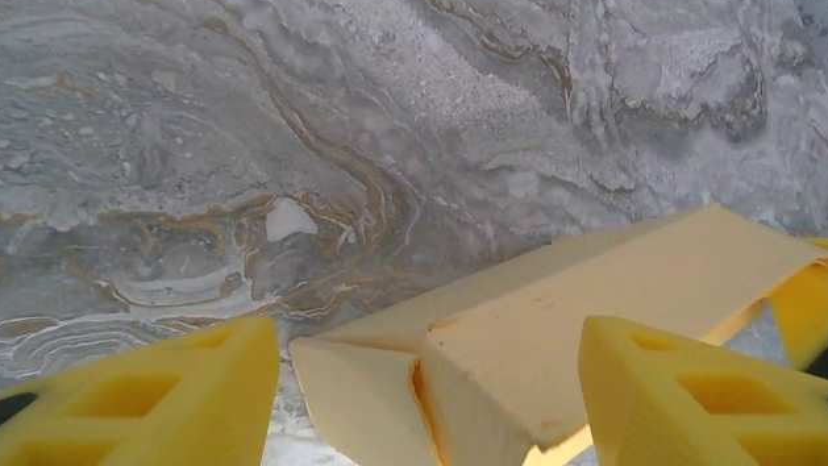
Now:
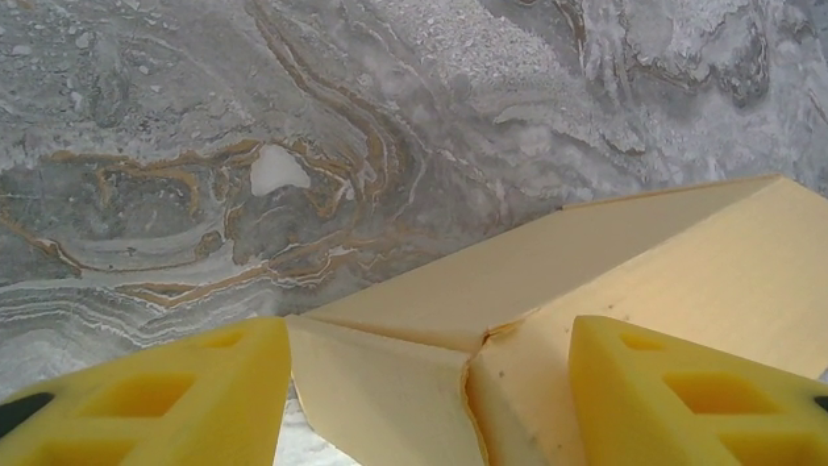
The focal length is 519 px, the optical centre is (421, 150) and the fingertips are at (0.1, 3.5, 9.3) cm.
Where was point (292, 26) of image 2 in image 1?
[301, 97]
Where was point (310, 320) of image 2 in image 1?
[309, 339]
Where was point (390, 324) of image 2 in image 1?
[367, 334]
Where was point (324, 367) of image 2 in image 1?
[323, 385]
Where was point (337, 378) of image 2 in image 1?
[333, 393]
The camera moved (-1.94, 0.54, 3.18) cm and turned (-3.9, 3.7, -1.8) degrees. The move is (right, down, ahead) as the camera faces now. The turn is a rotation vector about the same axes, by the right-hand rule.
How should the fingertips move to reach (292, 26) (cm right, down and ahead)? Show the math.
Match in image 1: (301, 97)
Lens distortion: small
With the camera's turn undone = (301, 97) rotated by (3.9, -3.7, 1.8) degrees = (266, 55)
Shift in y = 55 - 26 = 29 px
Pixels from centre = 55 - 150 = -95 px
Depth = (focal length × move down - pixels from centre × move ahead) / shift = (519 × 0.54 - (-95) × 3.18) / 29 = (280.26 - (-302.1)) / 29 = 582.36 / 29 = 20.1 cm
Right of the camera = (x - centre x) × depth / focal length = (292 - 421) × 20.1 / 519 = -5.0 cm
Down from the camera = (y - centre y) × depth / focal length = (26 - 150) × 20.1 / 519 = -4.8 cm
Offset = (right, down, depth) - fingertips = (-5.0, -4.8, 20.1) - (0.1, 3.5, 9.3) = (-5.1, -8.3, 10.8) cm
Between the fingers? no
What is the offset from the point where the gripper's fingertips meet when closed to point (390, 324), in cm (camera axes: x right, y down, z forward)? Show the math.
Match in image 1: (367, 334)
Lens distortion: small
With the camera's turn undone = (367, 334) rotated by (3.9, -3.7, 1.8) degrees = (329, 294)
Shift in x = 329 - 390 = -61 px
Pixels from centre = 329 - 421 = -92 px
Depth = (focal length × move right - pixels from centre × move ahead) / shift = (519 × (-1.94) - (-92) × 3.18) / (-61) = (-1006.86 - (-292.56)) / (-61) = -714.3 / (-61) = 11.7 cm
Right of the camera = (x - centre x) × depth / focal length = (390 - 421) × 11.7 / 519 = -0.7 cm
Down from the camera = (y - centre y) × depth / focal length = (324 - 150) × 11.7 / 519 = 3.9 cm
Offset = (right, down, depth) - fingertips = (-0.7, 3.9, 11.7) - (0.1, 3.5, 9.3) = (-0.8, 0.4, 2.4) cm
Between the fingers? no
